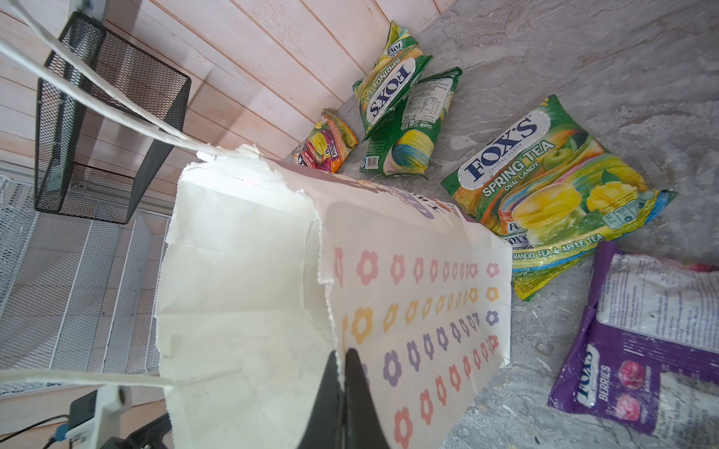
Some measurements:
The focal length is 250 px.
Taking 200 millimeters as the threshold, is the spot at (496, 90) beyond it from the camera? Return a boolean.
true
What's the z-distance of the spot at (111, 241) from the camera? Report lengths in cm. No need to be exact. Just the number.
60
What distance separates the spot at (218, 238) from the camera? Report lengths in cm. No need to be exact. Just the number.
21
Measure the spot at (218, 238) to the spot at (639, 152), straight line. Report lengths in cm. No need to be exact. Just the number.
37
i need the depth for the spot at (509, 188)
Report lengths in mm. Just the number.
260
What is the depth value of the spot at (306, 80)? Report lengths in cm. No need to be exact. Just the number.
47
